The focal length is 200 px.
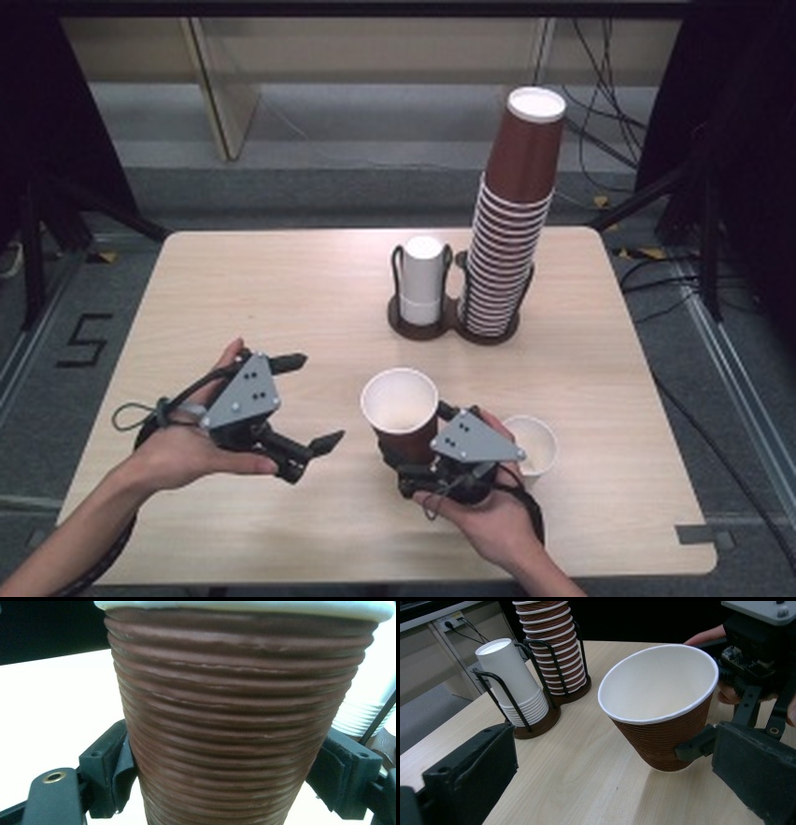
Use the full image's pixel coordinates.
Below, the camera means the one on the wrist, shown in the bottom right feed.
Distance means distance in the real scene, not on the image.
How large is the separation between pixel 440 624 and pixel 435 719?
0.771 meters

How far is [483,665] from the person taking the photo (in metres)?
0.290

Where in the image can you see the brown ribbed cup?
(661, 713)

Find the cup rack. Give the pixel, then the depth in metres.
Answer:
(542,722), 0.355 metres

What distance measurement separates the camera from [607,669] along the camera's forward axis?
0.475 metres

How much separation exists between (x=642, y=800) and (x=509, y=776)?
0.641 feet

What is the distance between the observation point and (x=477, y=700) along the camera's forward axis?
1.574 ft

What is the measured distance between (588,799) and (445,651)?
157.1 cm

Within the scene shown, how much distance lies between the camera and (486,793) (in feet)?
0.219

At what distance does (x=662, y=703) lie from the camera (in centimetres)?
22.1

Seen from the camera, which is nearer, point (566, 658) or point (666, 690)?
point (666, 690)

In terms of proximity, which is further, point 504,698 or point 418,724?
point 418,724

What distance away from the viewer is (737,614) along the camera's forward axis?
0.596 feet

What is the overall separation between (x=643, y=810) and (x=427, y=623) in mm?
1616

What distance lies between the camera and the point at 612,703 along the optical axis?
0.202 meters

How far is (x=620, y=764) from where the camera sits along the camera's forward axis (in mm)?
279

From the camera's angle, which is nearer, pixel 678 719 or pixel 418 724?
pixel 678 719

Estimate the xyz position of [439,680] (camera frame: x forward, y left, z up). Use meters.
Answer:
(1.358, 1.070, 0.219)

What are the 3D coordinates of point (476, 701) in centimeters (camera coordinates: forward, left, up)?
(47.6, 28.6, 2.8)
